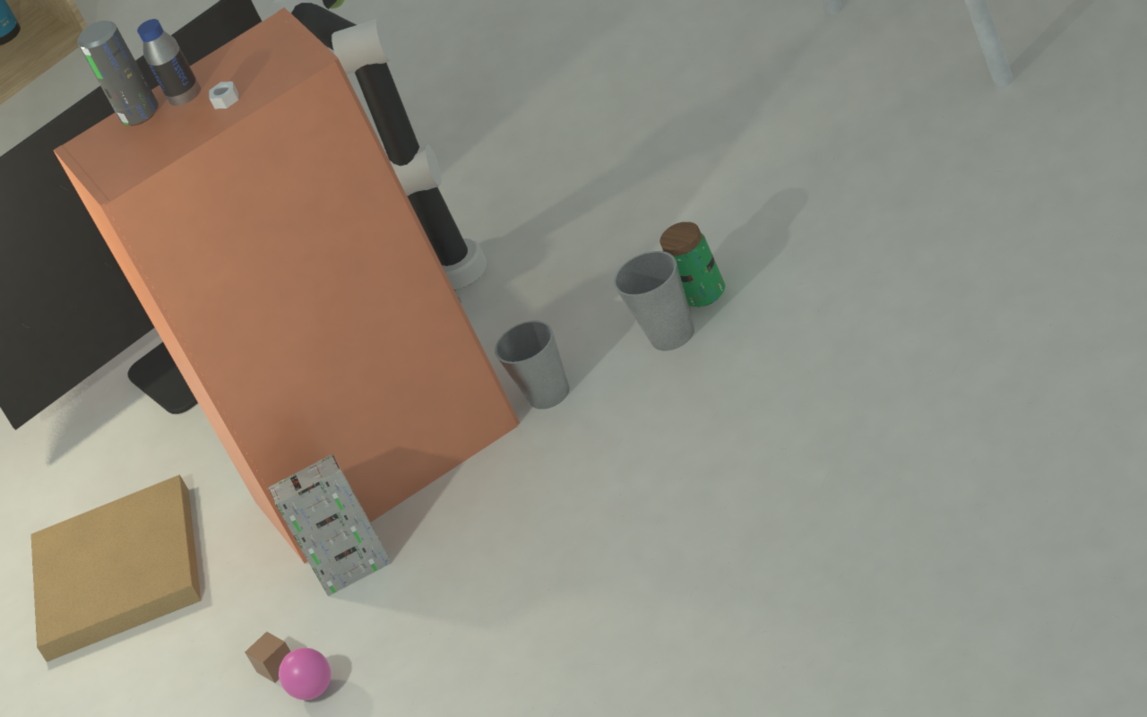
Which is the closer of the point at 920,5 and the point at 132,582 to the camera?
the point at 132,582

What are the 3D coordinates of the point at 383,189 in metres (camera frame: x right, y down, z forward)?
(-0.243, -0.216, 4.470)

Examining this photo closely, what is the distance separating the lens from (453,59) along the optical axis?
5477 mm

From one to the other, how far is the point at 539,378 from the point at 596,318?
191mm

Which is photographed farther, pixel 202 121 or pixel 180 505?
pixel 180 505

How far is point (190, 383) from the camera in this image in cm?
463.2

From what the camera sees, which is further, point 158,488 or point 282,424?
point 158,488

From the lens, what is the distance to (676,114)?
515.1 centimetres

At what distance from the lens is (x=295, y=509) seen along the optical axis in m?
4.521

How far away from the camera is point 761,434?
454.5cm

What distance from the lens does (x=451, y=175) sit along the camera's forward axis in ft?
17.197

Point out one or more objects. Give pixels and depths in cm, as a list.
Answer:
- bottle [168,64]: 436.7 cm
- jar [694,263]: 473.3 cm

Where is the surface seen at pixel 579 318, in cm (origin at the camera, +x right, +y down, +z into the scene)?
(0.8, -5.6, 486.7)

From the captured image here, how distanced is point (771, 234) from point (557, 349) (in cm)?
36.4

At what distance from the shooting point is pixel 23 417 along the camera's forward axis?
16.329ft

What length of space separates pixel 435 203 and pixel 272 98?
2.093ft

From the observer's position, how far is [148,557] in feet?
15.619

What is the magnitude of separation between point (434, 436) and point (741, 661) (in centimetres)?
64.4
